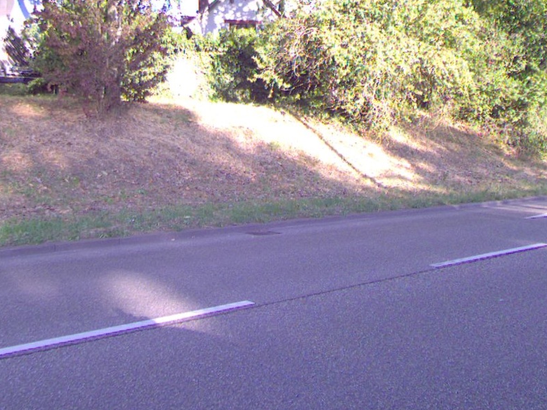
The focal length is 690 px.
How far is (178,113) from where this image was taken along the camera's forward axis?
17.8 m

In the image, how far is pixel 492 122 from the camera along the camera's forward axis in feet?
88.0

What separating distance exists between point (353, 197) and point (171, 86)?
10.8 m

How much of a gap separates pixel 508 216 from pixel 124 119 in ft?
27.8

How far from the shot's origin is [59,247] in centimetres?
907

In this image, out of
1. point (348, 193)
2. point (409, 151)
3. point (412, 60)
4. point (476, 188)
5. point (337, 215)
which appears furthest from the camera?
point (409, 151)

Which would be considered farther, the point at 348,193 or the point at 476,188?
the point at 476,188

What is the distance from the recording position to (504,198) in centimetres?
1745

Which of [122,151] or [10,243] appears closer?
[10,243]

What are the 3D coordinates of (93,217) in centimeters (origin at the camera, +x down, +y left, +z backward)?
(19, 283, -1068)

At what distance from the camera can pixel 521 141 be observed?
26218 mm

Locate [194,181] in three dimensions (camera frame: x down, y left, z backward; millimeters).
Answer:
(-480, 1664, -14372)

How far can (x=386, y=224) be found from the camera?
12242mm

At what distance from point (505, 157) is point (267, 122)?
946 centimetres

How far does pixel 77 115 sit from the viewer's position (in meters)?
15.3

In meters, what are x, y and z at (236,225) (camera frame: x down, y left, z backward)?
(0.32, 0.61, -11.37)

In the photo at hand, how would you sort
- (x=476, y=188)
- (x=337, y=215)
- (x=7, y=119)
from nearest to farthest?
(x=337, y=215)
(x=7, y=119)
(x=476, y=188)

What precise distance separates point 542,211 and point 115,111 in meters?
9.59

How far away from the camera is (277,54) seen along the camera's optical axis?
21561 millimetres

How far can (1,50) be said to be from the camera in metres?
19.5

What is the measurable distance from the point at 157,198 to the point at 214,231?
90.8 inches

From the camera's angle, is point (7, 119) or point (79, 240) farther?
point (7, 119)

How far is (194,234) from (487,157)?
15.7 meters
